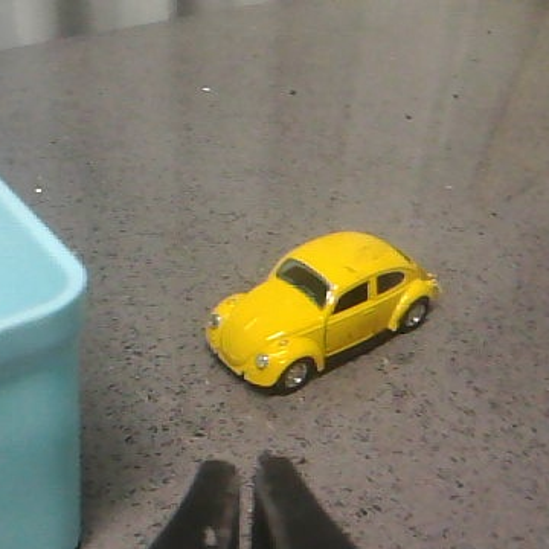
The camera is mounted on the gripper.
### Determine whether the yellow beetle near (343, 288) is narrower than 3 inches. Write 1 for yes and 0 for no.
1

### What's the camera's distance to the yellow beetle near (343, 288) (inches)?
11.7

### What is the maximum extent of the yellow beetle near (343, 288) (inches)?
3.6

